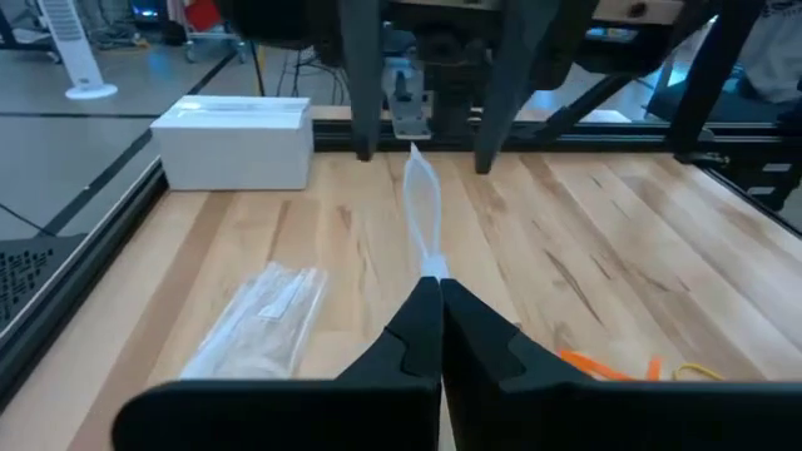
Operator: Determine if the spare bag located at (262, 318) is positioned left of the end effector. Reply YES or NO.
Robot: YES.
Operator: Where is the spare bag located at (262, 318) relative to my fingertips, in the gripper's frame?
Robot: Left by 125 mm, then down by 123 mm, then forward by 184 mm.
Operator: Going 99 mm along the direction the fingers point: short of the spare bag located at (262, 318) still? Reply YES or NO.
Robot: YES.
